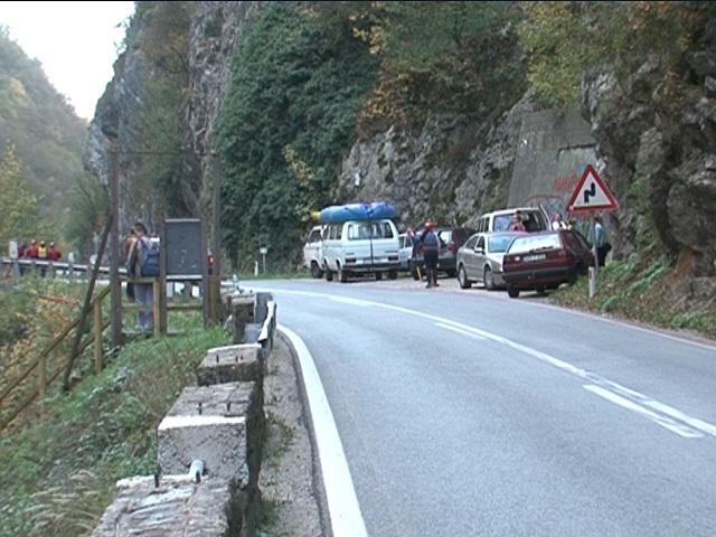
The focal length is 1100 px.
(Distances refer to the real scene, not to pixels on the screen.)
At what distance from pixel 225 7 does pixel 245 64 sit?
823 cm

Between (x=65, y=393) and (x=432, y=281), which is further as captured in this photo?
(x=432, y=281)

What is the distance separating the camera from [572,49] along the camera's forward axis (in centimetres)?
2266

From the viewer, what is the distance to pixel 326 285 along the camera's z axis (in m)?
36.9

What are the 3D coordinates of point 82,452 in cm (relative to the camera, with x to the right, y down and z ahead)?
(-309, 206, 1230)

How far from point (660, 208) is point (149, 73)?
58.3 m

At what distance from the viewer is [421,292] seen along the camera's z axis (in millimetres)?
30297

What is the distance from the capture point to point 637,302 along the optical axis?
71.0 ft

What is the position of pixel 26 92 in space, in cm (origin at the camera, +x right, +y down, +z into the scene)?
(-1377, -731, 4562)

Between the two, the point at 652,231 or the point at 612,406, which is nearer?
the point at 612,406

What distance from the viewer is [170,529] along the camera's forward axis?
402 centimetres

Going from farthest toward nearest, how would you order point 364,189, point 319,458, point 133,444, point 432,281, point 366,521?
point 364,189 > point 432,281 > point 133,444 > point 319,458 > point 366,521

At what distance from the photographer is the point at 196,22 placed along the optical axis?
217 ft

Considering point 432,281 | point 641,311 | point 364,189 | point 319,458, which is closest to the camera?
point 319,458

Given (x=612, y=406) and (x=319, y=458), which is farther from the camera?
(x=612, y=406)

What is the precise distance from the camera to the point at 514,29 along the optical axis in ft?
137

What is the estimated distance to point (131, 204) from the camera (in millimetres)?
73938

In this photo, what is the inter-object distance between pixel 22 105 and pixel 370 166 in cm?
1513

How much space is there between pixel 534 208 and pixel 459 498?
97.5ft

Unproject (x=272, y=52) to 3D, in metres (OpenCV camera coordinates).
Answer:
(-4.28, -10.84, 55.03)

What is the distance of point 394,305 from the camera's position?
2491cm

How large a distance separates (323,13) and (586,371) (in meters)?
40.2

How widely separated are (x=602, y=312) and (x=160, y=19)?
58521 millimetres
